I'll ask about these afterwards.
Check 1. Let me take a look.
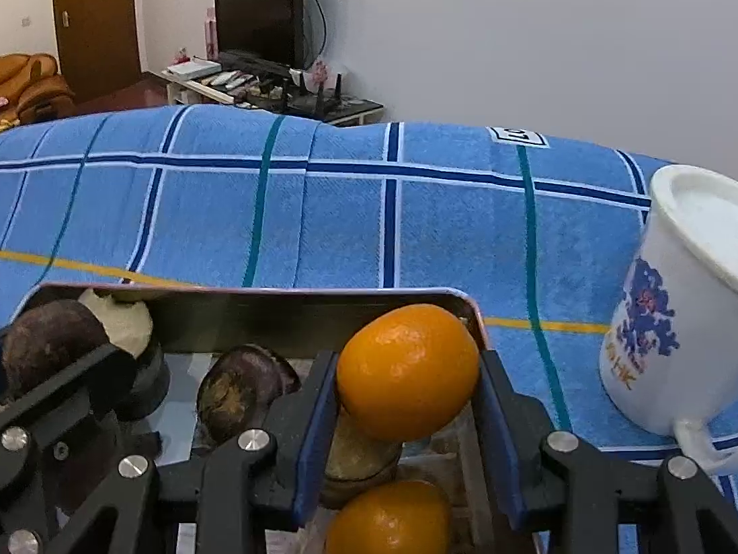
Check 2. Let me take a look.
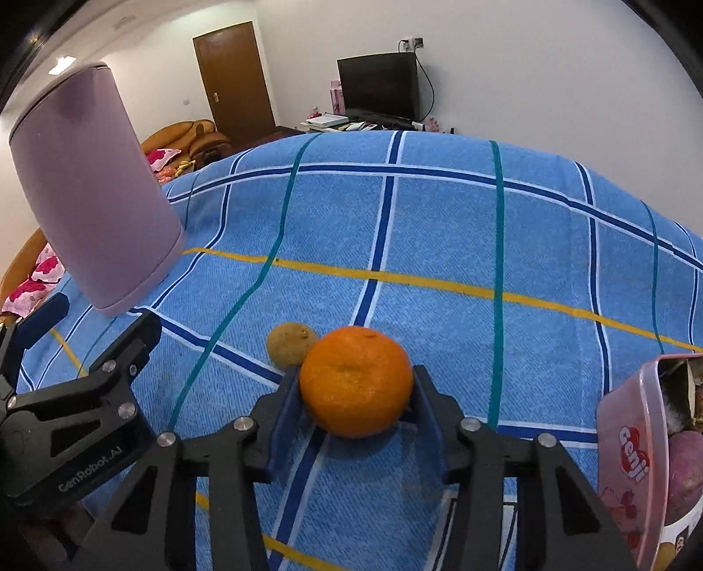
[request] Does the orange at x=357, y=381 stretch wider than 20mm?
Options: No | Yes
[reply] Yes
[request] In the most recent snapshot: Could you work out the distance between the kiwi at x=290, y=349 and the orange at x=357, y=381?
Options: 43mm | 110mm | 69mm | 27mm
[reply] 43mm
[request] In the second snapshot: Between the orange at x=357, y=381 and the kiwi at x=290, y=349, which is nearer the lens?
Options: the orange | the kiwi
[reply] the orange
